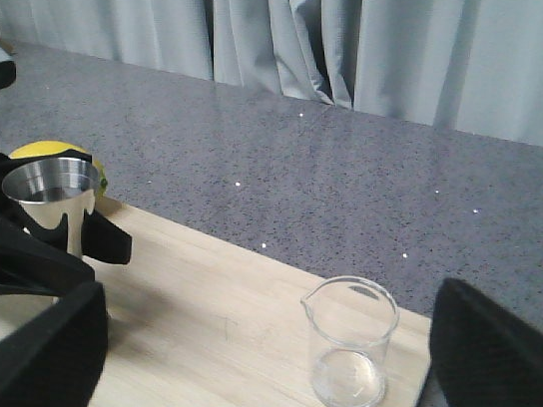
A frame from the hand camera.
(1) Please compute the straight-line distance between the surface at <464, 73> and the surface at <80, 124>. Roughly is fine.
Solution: 19 inches
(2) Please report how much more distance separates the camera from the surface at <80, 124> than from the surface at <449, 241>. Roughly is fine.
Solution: 8 inches
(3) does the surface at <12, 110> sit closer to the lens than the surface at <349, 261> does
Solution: Nope
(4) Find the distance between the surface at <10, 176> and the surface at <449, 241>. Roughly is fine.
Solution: 13 inches
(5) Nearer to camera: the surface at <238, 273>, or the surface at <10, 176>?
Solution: The surface at <10, 176>
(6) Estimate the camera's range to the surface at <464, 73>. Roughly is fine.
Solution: 23 inches
